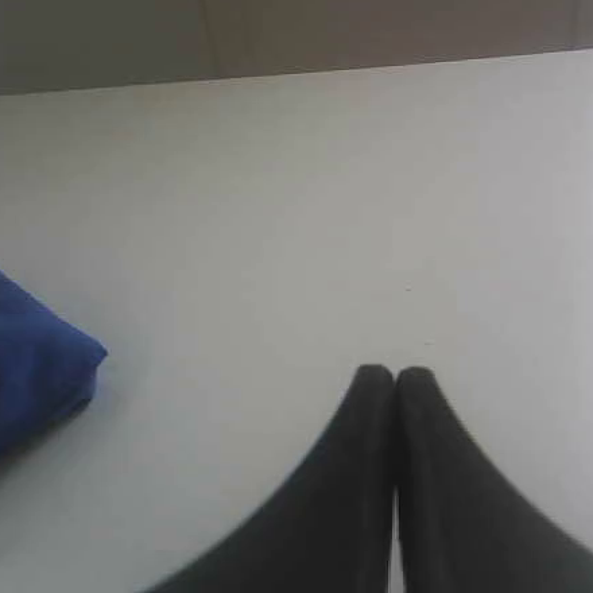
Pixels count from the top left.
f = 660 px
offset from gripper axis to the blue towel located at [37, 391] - left: 0.165 m and down: 0.102 m
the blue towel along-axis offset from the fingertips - 0.170 m
